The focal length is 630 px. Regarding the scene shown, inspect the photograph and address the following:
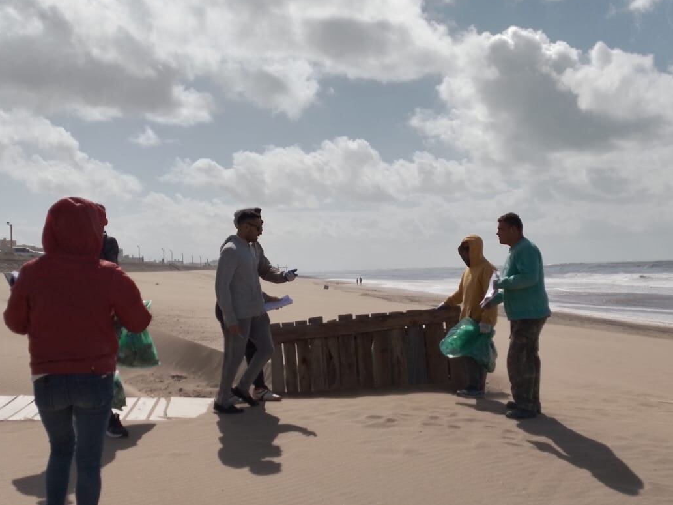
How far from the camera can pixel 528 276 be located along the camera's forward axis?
237 inches

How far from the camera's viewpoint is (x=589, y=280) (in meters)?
53.4

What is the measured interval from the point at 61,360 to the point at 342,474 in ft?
7.94

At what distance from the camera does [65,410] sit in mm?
3242

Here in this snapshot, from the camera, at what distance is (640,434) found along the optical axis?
19.4 feet

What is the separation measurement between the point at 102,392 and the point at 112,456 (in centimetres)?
237

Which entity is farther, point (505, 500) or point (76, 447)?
point (505, 500)

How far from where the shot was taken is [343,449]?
17.4ft

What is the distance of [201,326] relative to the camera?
46.8 feet

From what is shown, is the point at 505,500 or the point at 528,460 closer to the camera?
the point at 505,500

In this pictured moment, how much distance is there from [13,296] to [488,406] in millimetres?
5126

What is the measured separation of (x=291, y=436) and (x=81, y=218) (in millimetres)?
3298

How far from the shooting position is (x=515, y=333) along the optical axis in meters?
6.29

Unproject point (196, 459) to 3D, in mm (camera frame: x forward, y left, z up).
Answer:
(5173, 1157, -1722)

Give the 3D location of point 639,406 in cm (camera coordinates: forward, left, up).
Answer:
(787, -391, -199)

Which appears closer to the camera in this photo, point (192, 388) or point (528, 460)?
point (528, 460)

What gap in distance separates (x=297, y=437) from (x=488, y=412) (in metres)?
2.13

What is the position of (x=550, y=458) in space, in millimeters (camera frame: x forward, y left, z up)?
(5062, -1776, -1709)

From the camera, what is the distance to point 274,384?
25.4 feet

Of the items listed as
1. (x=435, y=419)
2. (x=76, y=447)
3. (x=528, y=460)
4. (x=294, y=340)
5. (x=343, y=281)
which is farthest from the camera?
(x=343, y=281)

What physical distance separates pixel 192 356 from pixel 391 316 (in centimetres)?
453

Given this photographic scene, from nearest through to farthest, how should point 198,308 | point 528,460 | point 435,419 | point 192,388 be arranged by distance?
1. point 528,460
2. point 435,419
3. point 192,388
4. point 198,308

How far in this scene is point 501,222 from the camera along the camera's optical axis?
6.39 m
